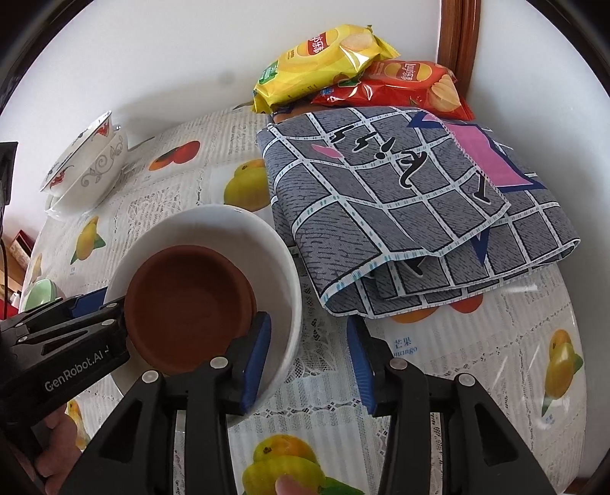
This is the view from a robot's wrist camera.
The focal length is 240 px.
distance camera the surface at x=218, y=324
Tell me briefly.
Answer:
114mm or so.
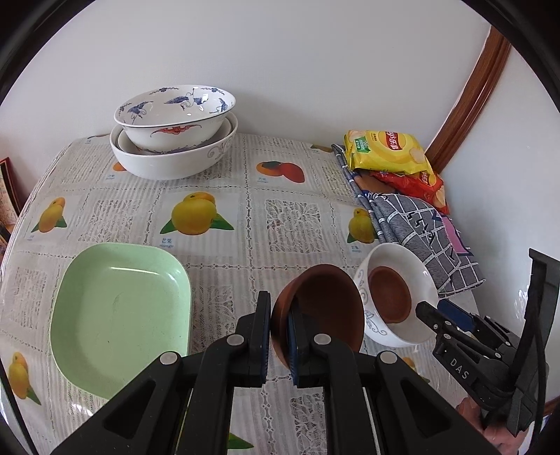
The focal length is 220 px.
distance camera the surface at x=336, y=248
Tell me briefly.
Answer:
282mm or so.
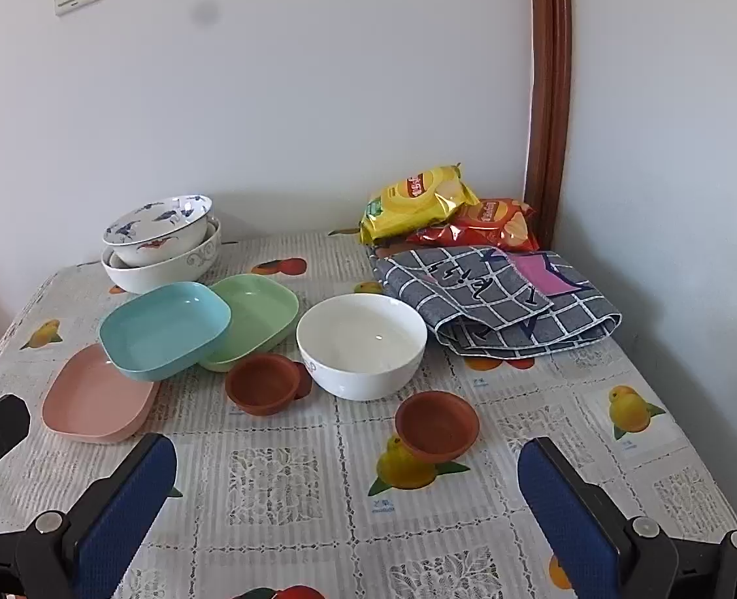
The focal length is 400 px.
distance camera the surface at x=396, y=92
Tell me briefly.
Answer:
619mm or so.
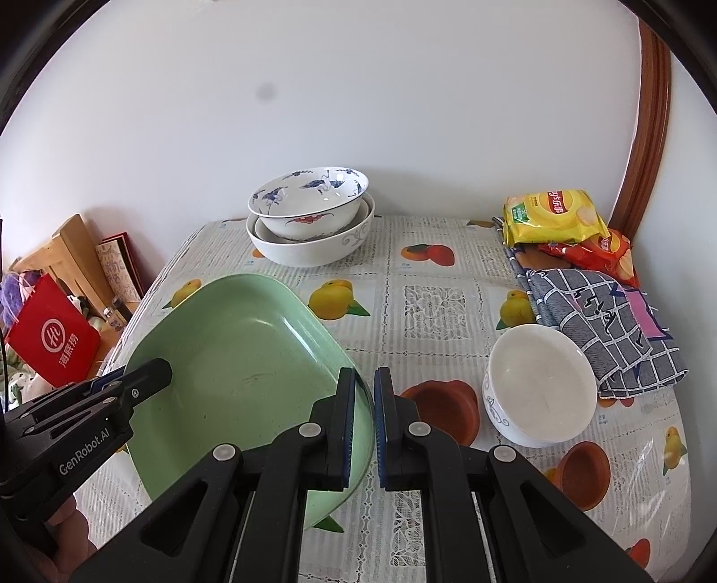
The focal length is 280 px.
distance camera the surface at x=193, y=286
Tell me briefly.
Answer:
387mm or so.
